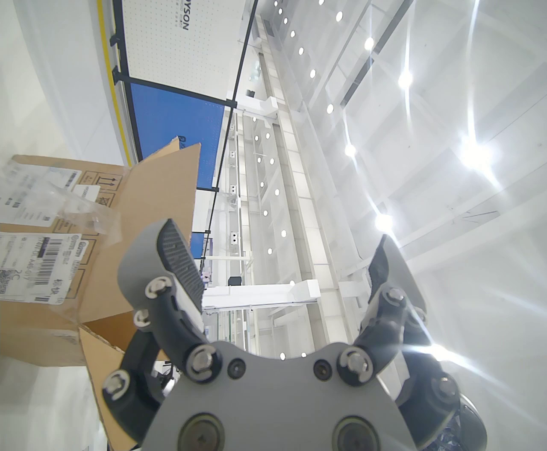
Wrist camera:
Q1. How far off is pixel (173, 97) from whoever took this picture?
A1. Around 2.059 m.

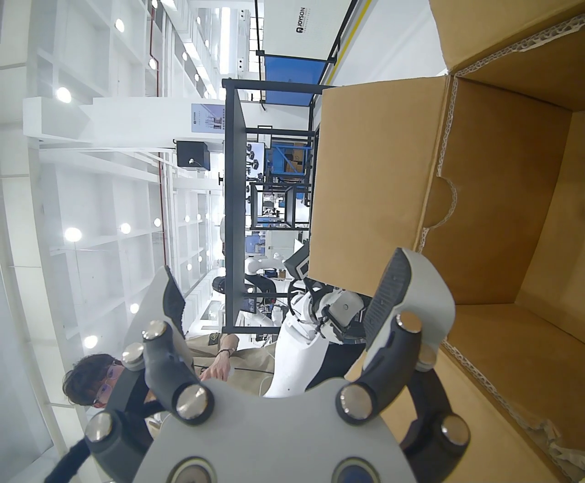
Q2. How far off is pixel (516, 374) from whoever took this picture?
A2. Around 0.147 m.

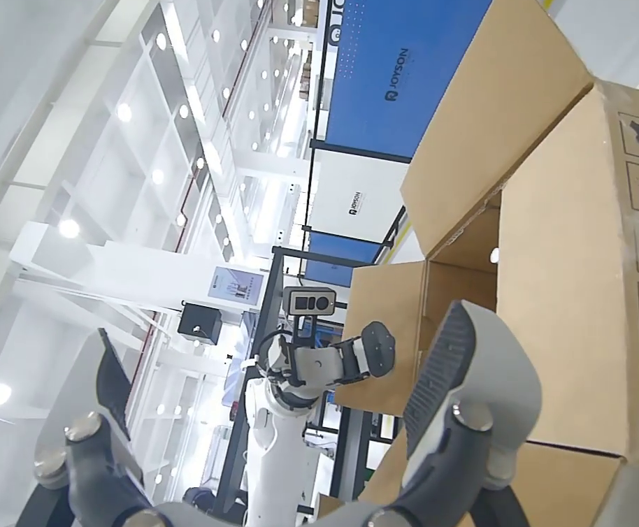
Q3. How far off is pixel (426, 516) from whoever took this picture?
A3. Around 0.059 m.

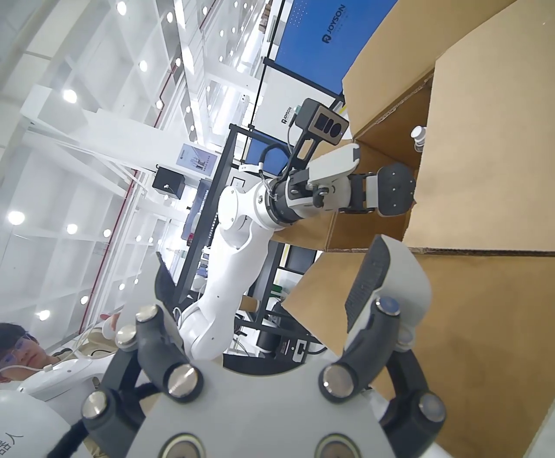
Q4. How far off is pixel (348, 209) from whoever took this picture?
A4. Around 0.254 m.

